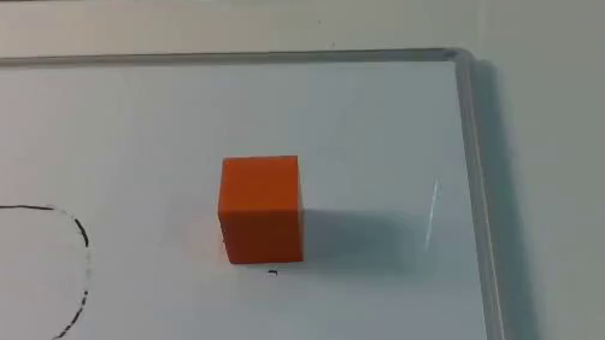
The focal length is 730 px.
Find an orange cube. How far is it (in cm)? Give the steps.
Position in the image: (259, 203)
Edge pixels: (258, 157), (261, 261)
Size in pixels = √((261 − 258)² + (261 − 157)²) = 104 px
Actual size ≈ 6.7 cm
Depth = focal length × actual size ÷ size in pixels = 730 × 6.7 ÷ 104 = 47.0 cm
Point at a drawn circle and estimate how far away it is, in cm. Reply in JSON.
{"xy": [34, 247], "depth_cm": 49.7}
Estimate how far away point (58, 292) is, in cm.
47.2
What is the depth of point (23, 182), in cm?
54.1
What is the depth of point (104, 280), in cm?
47.7
